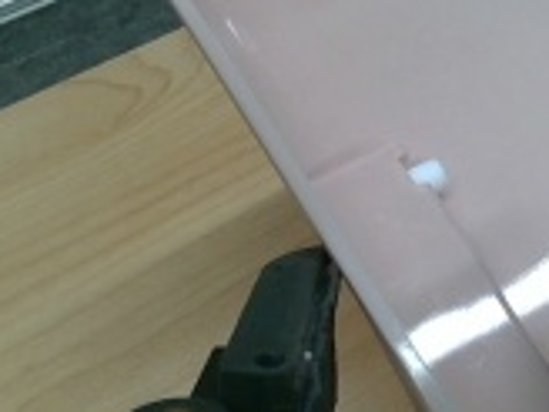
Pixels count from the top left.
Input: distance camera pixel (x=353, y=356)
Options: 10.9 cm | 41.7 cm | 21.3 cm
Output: 21.3 cm
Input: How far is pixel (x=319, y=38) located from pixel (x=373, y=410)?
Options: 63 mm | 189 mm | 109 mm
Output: 109 mm
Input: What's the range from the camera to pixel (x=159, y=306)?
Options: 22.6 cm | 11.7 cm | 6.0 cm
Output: 22.6 cm
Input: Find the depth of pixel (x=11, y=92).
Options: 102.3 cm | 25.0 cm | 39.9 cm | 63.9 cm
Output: 102.3 cm
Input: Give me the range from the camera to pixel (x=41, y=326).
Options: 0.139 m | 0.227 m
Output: 0.227 m
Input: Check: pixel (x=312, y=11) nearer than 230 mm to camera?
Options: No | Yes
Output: Yes
